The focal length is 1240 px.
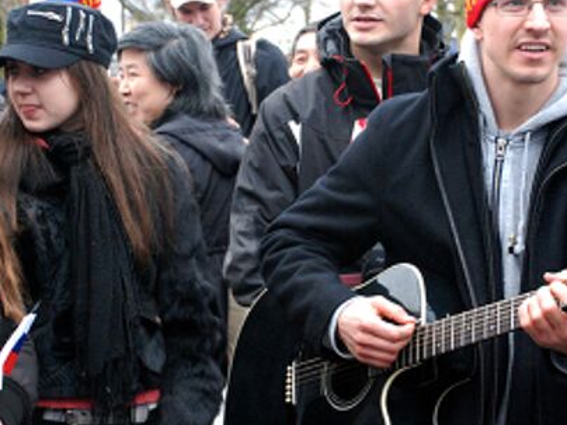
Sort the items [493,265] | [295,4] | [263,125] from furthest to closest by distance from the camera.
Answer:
1. [295,4]
2. [263,125]
3. [493,265]

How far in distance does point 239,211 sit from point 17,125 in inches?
36.4

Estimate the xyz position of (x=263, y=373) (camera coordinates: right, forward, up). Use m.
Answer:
(-0.06, 3.64, -0.47)

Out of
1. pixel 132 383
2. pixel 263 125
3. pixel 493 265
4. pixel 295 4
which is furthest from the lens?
pixel 295 4

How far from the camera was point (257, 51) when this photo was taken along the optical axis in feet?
25.0

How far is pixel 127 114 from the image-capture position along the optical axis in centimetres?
381

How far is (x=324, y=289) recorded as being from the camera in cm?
312

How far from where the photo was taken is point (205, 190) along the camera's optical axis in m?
5.18

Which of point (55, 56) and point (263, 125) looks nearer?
point (55, 56)

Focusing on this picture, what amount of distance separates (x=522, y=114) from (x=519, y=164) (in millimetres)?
143

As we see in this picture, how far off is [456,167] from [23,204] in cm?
132

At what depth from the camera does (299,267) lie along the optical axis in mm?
3205

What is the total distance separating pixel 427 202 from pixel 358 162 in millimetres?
241

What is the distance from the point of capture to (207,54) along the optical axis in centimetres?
522

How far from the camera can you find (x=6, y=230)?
3360 mm

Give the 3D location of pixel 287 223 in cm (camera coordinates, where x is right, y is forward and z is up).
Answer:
(1, 331, -3)

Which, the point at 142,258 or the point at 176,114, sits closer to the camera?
the point at 142,258

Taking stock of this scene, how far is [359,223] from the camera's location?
3161 mm

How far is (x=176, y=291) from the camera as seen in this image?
146 inches

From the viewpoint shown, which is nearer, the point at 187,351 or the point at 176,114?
the point at 187,351

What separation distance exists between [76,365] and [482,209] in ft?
4.27

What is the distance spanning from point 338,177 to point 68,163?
914 mm

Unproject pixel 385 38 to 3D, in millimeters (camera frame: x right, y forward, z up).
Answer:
(353, 4288, 603)
